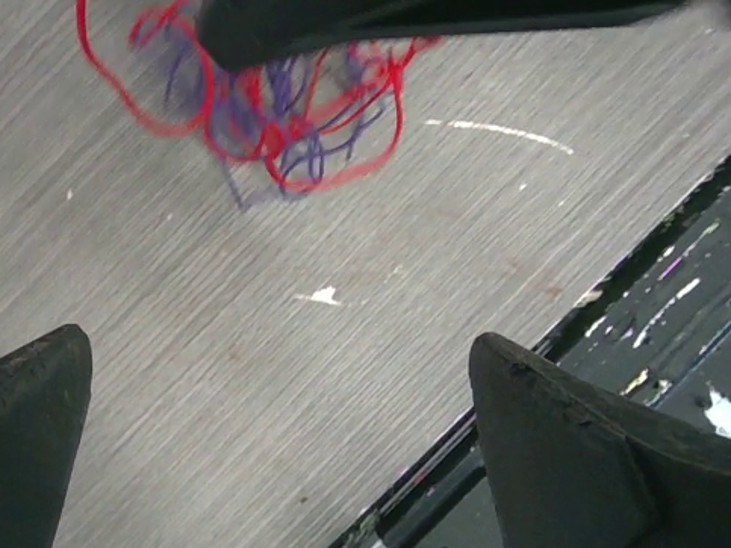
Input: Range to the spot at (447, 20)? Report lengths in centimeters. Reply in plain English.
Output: From the lens, the spot at (447, 20) is about 10.9 cm away.
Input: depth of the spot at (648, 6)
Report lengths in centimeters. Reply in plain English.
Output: The distance between the lens and the spot at (648, 6) is 9.9 cm.
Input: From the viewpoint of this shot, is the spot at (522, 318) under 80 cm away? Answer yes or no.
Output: Yes
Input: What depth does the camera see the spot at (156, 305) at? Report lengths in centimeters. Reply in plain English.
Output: The depth of the spot at (156, 305) is 29.9 cm.
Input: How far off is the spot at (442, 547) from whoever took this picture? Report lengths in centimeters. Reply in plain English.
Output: Relative to the camera, the spot at (442, 547) sits at a depth of 35.2 cm.
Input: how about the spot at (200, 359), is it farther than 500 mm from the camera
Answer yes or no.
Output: No
